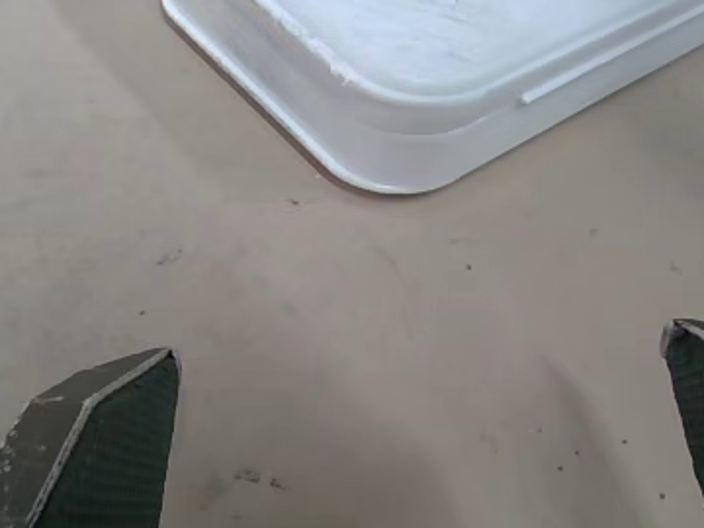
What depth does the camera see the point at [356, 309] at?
About 0.144 m

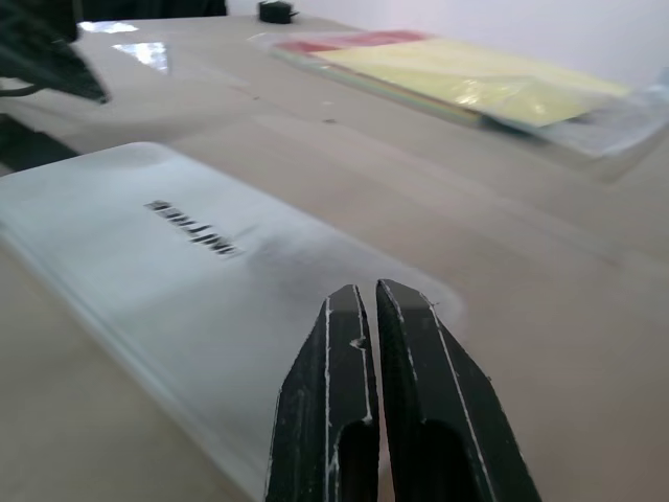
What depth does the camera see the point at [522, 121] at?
About 0.338 m

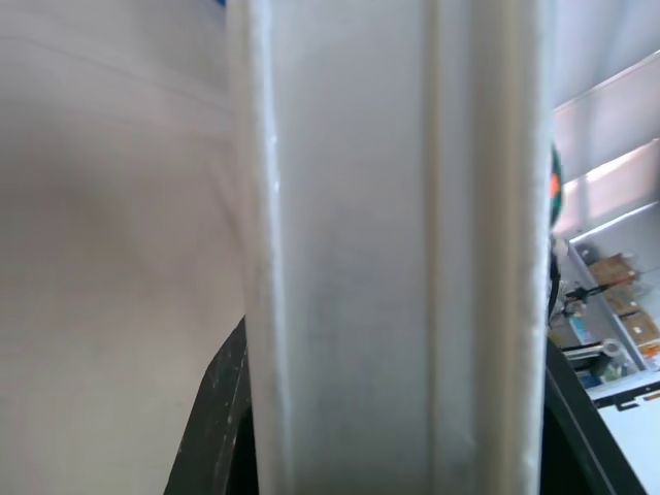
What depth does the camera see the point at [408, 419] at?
About 0.058 m

